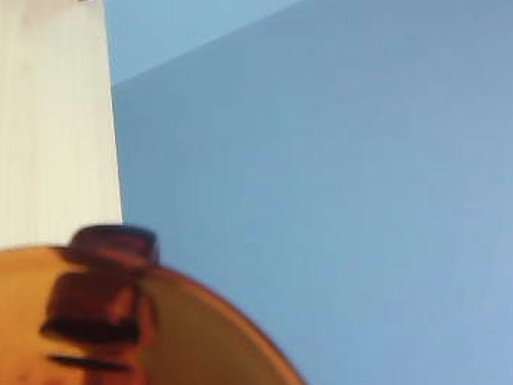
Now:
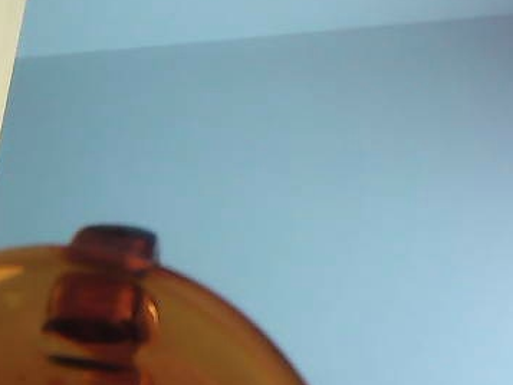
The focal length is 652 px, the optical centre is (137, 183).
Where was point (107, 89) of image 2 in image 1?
[214, 83]
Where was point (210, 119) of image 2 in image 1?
[327, 78]
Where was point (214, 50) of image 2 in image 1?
[310, 8]
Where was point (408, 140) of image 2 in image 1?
out of view
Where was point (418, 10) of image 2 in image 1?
out of view
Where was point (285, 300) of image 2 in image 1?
[465, 238]
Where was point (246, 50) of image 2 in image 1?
out of view
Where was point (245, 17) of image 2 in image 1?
out of view
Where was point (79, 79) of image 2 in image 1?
[185, 82]
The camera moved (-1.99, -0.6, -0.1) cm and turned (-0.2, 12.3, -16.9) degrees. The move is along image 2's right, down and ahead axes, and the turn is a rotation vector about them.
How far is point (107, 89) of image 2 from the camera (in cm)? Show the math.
Same point in image 1: (214, 83)
Lens distortion: small
Without the rotation = (214, 83) rotated by (0.2, -12.3, 16.9) degrees = (101, 87)
Disparity in x = 101 − 107 = -6 px, too small to triangulate
Depth ≈ 228.0 cm
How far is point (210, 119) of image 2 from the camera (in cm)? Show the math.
Same point in image 1: (327, 78)
Lens distortion: small
Without the rotation = (327, 78) rotated by (0.2, -12.3, 16.9) degrees = (205, 117)
Disparity in x = 205 − 210 = -5 px, too small to triangulate
Depth ≈ 211.5 cm
